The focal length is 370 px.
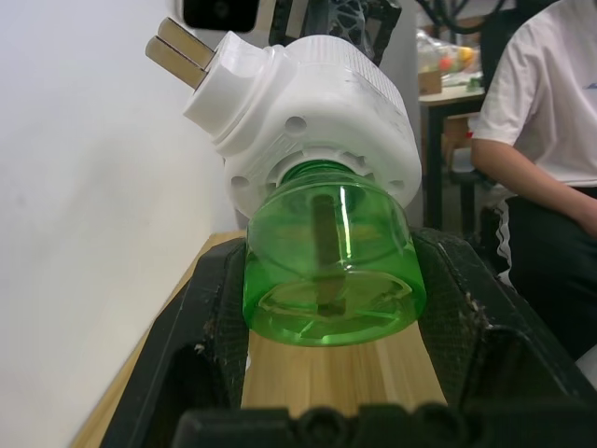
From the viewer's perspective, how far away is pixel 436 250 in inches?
3.07

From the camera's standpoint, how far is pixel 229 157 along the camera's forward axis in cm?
10.4

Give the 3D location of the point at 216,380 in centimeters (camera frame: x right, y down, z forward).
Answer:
(-1.4, 2.8, 6.4)

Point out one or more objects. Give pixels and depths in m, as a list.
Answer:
- seated person (541, 121): 0.890 m

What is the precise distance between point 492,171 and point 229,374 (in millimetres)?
960

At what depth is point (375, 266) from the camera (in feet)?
0.242

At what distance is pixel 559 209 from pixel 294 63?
949 millimetres

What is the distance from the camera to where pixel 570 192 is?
2.691 feet

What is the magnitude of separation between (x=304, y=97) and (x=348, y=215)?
33 mm

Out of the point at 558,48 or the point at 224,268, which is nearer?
the point at 224,268

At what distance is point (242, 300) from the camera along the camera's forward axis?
0.263 feet

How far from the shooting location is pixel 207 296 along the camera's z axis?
0.227ft

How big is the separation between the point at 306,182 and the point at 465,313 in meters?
0.043

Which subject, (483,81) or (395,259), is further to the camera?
(483,81)

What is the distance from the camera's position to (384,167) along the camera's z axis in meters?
0.101

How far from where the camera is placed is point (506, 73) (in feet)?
2.814

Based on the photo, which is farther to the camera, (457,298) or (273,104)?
(273,104)

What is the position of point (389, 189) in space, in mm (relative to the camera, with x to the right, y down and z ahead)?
(26, -10, 106)
